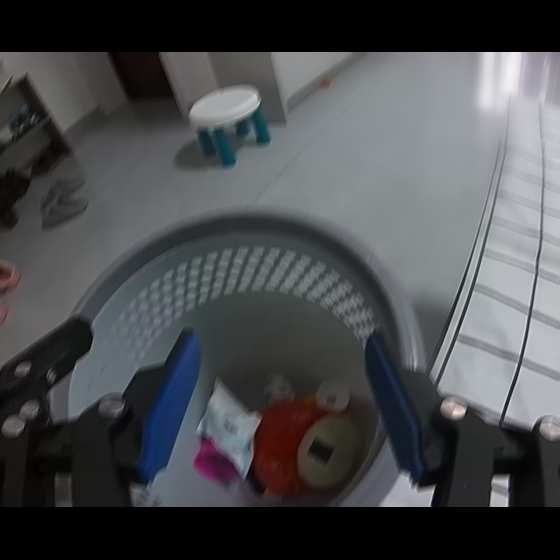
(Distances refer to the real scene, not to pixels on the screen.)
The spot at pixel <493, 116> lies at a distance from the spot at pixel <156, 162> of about 142.5 cm.
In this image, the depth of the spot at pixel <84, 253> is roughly 107.5 cm.
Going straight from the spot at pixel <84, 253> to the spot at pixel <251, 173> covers 64.6 cm.
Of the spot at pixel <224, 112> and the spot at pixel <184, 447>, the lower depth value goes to the spot at pixel <184, 447>.
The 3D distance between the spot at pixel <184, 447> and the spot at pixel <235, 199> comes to 82.9 cm.
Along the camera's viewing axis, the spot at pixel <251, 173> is 113.2 cm out.
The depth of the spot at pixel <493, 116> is 111.5 cm.
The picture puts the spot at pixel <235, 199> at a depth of 106.3 cm.
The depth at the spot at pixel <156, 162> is 134.3 cm.
